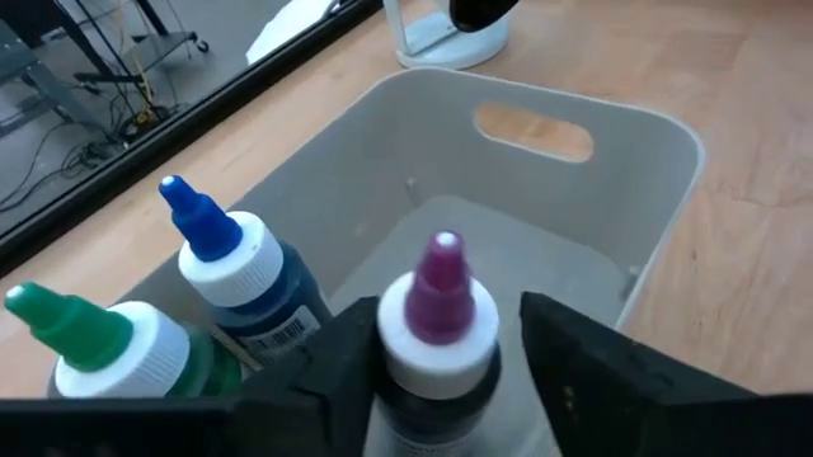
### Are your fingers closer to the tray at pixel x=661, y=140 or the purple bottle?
The purple bottle

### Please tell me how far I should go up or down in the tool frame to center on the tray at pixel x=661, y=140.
Up: 1.4 inches

